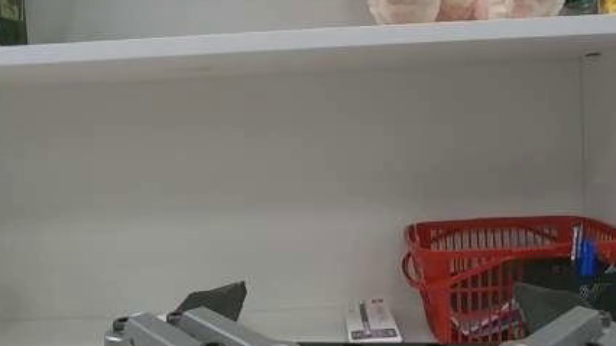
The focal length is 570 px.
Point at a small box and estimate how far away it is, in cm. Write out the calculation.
Position in the image: (370, 322)
Edge pixels: (346, 320), (395, 320)
Size in the image = 395 - 346 = 49 px
Actual size ~ 5.8 cm
Distance from the camera = focal length * actual size / size in the image = 570 * 5.8 / 49 = 67.5 cm
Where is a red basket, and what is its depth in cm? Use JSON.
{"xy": [464, 264], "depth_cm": 60.8}
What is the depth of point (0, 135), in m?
0.777
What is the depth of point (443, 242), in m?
0.766
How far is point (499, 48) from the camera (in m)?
0.600
